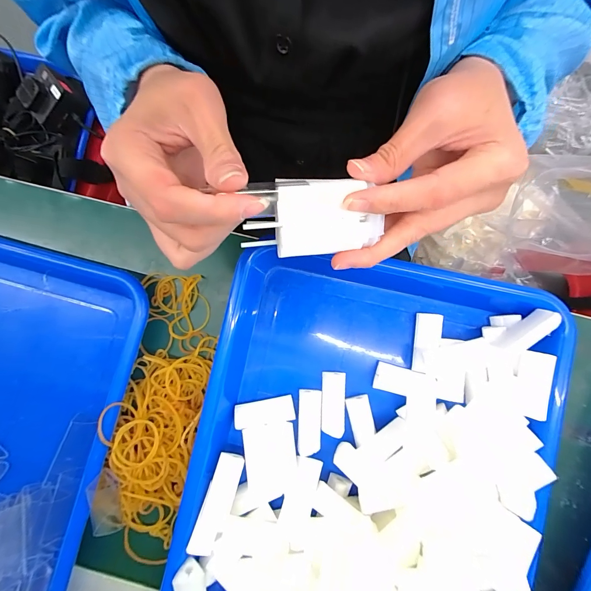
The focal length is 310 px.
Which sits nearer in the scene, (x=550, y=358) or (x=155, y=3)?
(x=155, y=3)

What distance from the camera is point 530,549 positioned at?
202mm

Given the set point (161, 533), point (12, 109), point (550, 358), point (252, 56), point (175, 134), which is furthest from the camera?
point (12, 109)

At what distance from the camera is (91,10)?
9.55 inches

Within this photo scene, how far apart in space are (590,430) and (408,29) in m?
0.315

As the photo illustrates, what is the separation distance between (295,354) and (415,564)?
15.8 cm

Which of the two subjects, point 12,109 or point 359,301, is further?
point 12,109

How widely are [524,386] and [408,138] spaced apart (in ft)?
0.620

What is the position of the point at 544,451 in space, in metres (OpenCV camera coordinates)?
(0.172, 0.108, 0.213)

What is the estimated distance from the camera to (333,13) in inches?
6.42

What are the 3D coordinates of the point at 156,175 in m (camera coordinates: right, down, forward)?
(-0.062, -0.054, 0.137)

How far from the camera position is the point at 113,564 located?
26.3 cm

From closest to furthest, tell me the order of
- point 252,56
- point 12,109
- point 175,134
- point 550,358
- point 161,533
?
point 175,134
point 252,56
point 550,358
point 161,533
point 12,109

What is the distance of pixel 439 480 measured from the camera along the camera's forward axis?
8.52 inches

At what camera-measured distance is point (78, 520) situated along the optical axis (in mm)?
227

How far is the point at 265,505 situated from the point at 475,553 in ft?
0.473

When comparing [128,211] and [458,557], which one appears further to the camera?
[128,211]

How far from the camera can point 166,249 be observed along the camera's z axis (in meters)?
0.171

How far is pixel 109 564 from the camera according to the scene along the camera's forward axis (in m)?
0.262

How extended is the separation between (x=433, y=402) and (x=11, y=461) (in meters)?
0.337

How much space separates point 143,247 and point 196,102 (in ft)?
0.529

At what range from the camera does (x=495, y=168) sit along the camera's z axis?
0.473ft

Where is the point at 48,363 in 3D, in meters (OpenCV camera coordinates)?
(-0.207, 0.057, 0.258)
